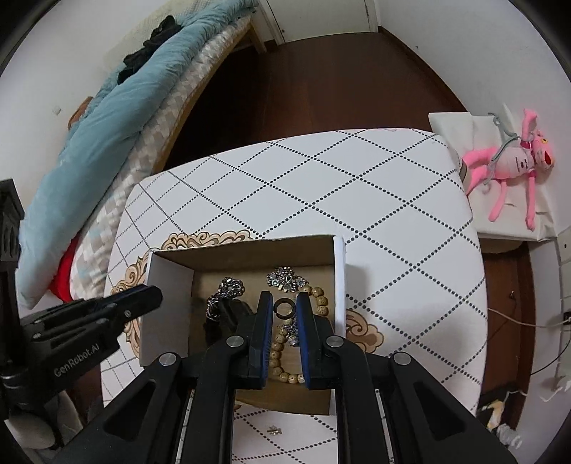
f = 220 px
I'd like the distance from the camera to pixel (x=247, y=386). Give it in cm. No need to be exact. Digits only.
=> 6
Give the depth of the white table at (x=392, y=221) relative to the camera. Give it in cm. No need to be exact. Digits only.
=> 20
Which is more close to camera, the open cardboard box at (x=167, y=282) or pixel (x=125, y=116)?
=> open cardboard box at (x=167, y=282)
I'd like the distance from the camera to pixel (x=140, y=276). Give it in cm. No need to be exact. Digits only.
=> 28
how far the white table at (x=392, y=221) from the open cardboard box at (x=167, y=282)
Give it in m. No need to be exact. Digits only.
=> 0.24
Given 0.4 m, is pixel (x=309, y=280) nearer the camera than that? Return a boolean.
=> True
